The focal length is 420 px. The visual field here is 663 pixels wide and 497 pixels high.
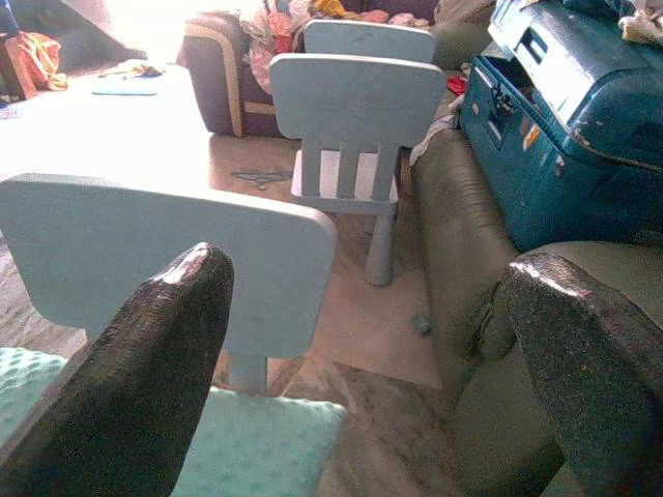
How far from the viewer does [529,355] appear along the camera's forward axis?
91mm

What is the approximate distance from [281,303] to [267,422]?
0.126 metres

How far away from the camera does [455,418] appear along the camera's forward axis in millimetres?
831

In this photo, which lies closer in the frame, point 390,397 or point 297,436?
point 297,436

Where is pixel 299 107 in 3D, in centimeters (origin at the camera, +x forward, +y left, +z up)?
(92.6, 6.8, 28.4)

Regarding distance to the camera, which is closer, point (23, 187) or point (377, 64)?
point (23, 187)

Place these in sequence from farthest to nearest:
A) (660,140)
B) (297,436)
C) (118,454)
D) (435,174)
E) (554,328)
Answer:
(435,174)
(660,140)
(297,436)
(554,328)
(118,454)

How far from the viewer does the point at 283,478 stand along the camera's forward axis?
0.398 metres

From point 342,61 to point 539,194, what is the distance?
0.473 meters

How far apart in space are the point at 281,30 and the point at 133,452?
1.950 m

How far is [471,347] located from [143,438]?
73.7cm

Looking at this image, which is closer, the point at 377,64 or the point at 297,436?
the point at 297,436

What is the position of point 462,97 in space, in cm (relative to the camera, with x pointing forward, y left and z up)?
(110.6, -34.8, 36.4)

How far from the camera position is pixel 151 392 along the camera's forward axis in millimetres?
63

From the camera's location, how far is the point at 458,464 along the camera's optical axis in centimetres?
80.3

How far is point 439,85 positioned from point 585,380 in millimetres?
905

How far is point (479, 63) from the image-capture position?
985mm

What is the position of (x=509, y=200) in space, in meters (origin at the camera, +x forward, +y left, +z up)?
(0.730, -0.312, 0.062)

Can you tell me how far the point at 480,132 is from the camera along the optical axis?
36.39 inches

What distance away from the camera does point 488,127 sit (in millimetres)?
876

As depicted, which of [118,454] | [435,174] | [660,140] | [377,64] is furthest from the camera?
[435,174]

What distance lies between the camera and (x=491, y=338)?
2.170 ft

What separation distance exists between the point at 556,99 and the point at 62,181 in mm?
660
